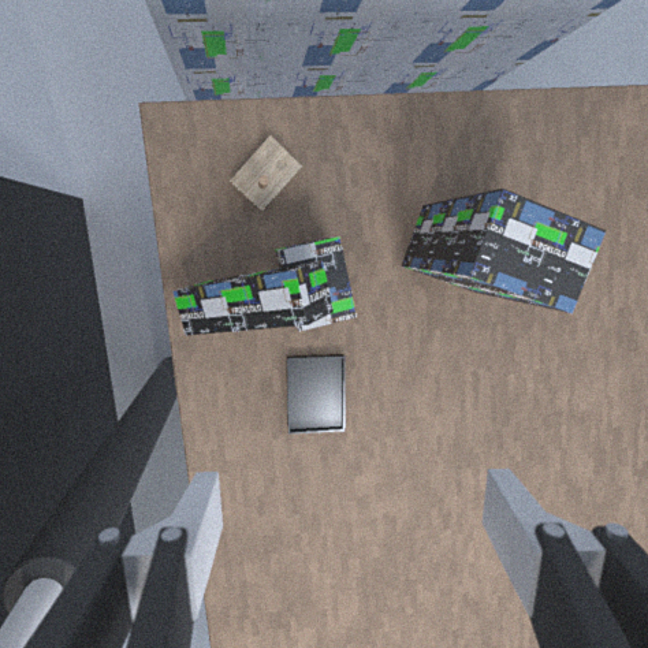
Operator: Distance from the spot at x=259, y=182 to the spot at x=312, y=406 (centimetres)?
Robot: 26
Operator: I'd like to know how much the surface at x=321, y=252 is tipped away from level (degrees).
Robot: 0
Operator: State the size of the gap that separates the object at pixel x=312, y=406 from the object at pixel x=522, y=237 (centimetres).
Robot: 12
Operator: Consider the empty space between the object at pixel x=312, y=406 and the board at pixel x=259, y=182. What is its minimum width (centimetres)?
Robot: 16
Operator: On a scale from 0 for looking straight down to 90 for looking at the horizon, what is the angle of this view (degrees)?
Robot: 13
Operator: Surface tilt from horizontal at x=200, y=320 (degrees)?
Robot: 42
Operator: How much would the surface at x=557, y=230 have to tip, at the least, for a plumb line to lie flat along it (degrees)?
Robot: 90
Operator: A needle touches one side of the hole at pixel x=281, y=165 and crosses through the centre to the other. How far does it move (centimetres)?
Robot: 1
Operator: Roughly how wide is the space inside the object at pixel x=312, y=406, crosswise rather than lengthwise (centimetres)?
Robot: 6
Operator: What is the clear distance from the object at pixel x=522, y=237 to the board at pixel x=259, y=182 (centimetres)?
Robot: 14
